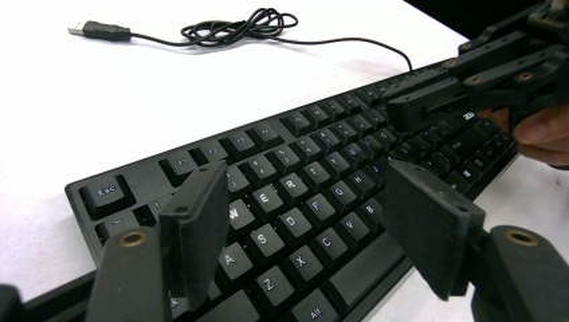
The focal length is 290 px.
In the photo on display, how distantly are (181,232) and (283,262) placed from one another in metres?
0.082

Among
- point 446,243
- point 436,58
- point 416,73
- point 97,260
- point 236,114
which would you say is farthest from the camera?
point 436,58

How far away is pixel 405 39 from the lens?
42.0cm

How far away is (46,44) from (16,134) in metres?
0.098

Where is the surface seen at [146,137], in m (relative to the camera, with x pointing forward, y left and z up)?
(0.190, 0.090, 0.016)

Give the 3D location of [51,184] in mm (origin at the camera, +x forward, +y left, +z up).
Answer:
(153, 124, -12)

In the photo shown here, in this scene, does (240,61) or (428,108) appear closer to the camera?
(428,108)

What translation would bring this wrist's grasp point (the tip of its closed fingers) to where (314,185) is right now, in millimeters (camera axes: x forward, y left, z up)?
(59, -8, -7)

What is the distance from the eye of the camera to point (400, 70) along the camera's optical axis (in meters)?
0.351

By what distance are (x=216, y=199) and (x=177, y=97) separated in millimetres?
159

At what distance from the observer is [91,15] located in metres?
0.266

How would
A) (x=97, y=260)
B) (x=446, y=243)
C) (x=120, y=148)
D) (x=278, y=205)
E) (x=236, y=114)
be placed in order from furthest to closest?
(x=236, y=114) → (x=120, y=148) → (x=278, y=205) → (x=97, y=260) → (x=446, y=243)

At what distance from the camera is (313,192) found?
17.3 cm

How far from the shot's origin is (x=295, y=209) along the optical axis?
15.7cm

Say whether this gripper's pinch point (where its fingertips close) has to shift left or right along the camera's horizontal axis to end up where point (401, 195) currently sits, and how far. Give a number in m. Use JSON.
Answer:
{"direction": "right", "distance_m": 0.027}

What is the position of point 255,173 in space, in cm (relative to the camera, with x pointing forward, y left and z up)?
(16.5, 1.6, -0.7)

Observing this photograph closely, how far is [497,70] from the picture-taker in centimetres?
16.2

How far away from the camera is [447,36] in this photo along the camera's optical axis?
47.6 cm

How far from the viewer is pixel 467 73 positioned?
0.195 m

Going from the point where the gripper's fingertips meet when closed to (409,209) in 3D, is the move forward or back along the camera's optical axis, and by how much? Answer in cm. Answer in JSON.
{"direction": "back", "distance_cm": 2.8}

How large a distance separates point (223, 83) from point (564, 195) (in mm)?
326

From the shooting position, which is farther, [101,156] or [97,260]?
[101,156]

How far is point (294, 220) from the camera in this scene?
152 millimetres

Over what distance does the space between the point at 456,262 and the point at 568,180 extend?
0.323 meters

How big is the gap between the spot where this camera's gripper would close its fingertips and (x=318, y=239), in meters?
0.050

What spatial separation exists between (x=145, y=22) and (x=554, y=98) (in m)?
0.322

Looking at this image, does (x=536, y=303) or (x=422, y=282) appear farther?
(x=422, y=282)
